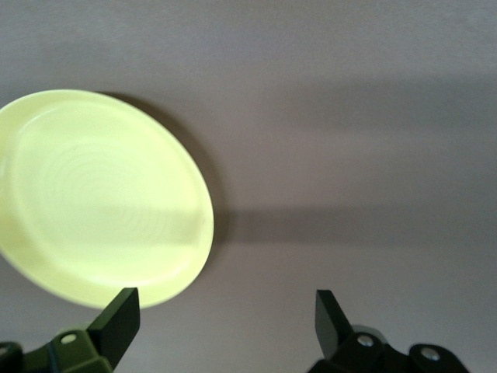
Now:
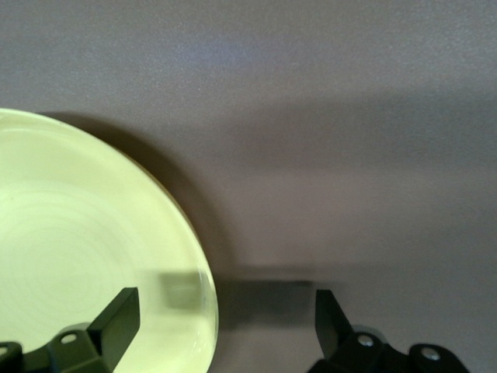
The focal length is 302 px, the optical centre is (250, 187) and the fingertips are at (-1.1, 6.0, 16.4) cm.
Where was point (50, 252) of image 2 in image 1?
[99, 186]
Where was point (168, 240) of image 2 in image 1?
[182, 182]
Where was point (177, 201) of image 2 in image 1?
[189, 156]
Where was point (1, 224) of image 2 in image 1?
[65, 166]
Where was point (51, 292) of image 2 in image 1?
[97, 214]
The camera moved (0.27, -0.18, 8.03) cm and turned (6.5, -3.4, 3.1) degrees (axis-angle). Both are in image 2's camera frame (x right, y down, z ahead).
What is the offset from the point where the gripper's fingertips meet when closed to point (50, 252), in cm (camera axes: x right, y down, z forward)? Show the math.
Same point in image 1: (99, 186)
Lens distortion: small
Corrected for the turn = (99, 186) rotated by (-6.5, 3.4, -3.1) degrees = (121, 228)
Disparity in x = 121 - 50 = 71 px
Pixels from centre = 121 - 250 = -129 px
Depth = (focal length × move right - pixels from centre × move ahead) / disparity = (302 × 0.27 - (-129) × 8.03) / 71 = (81.54 - (-1035.87)) / 71 = 1117.41 / 71 = 15.7 cm
Right of the camera = (x - centre x) × depth / focal length = (50 - 250) × 15.7 / 302 = -10.4 cm
Down from the camera = (y - centre y) × depth / focal length = (252 - 187) × 15.7 / 302 = 3.4 cm
From the fingertips = (right, down, depth) - fingertips = (-10.4, 3.4, 15.7) - (-1.1, 6.0, 16.4) = (-9.3, -2.6, -0.7) cm
Between the fingers? no
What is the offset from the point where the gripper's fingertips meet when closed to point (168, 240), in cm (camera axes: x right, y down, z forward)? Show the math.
Same point in image 1: (182, 182)
Lens distortion: small
Corrected for the turn = (182, 182) rotated by (-6.5, 3.4, -3.1) degrees = (201, 219)
Disparity in x = 201 - 168 = 33 px
Pixels from centre = 201 - 250 = -49 px
Depth = (focal length × move right - pixels from centre × move ahead) / disparity = (302 × 0.27 - (-49) × 8.03) / 33 = (81.54 - (-393.47)) / 33 = 475.01 / 33 = 14.4 cm
Right of the camera = (x - centre x) × depth / focal length = (168 - 250) × 14.4 / 302 = -3.9 cm
Down from the camera = (y - centre y) × depth / focal length = (240 - 187) × 14.4 / 302 = 2.5 cm
From the fingertips = (right, down, depth) - fingertips = (-3.9, 2.5, 14.4) - (-1.1, 6.0, 16.4) = (-2.8, -3.5, -2.0) cm
Between the fingers? no
